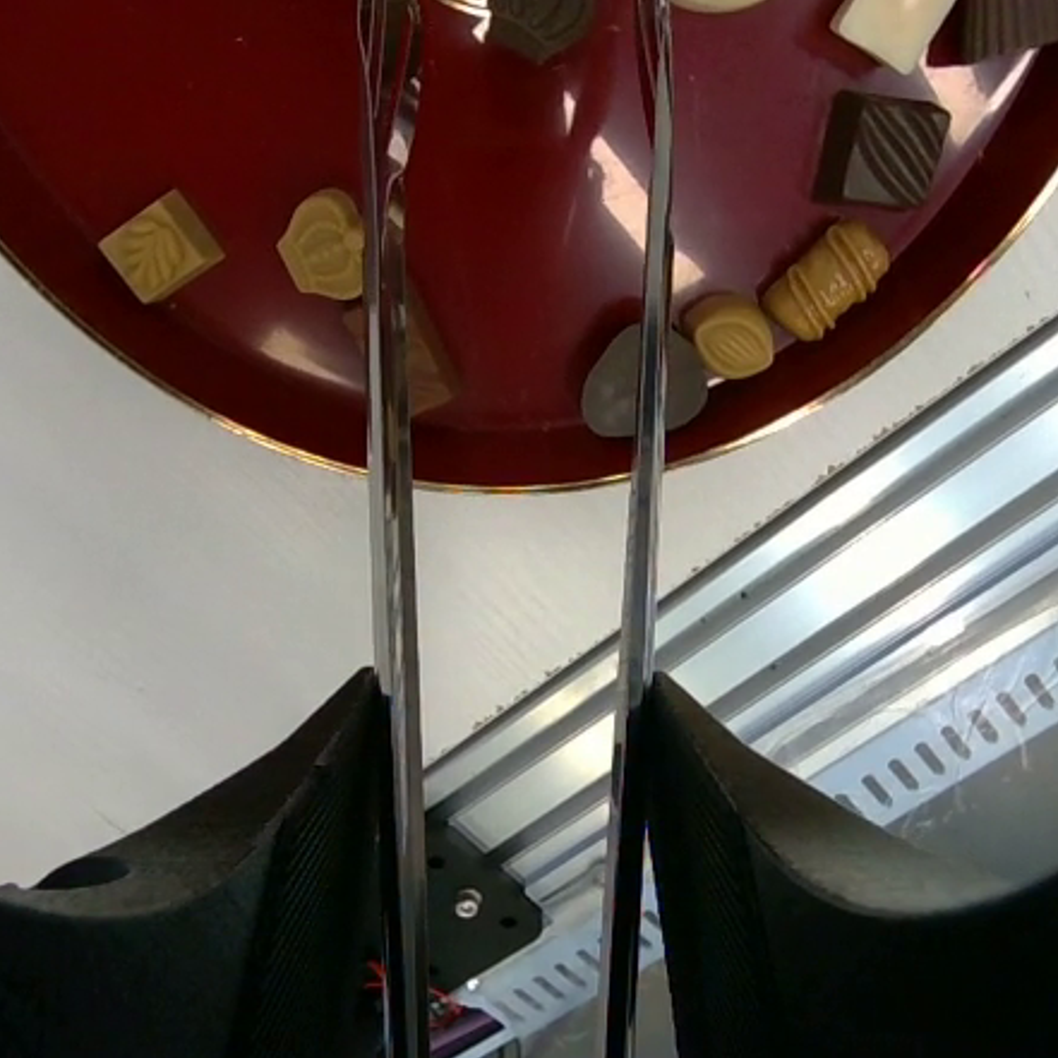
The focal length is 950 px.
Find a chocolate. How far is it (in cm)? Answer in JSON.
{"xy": [884, 140], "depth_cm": 22.8}
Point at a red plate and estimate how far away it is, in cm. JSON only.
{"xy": [63, 109], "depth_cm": 23.4}
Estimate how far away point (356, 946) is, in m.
0.106
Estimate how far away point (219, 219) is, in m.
0.247
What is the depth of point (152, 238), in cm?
23.5
